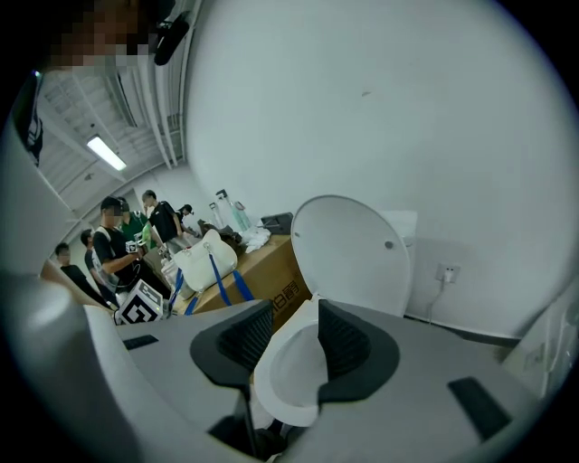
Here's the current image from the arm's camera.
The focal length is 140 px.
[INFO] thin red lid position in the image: thin red lid not found
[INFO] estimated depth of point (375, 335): 2.1 inches
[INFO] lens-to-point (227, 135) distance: 35.0 inches
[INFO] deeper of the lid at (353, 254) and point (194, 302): point (194, 302)
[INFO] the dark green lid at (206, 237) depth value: dark green lid not visible
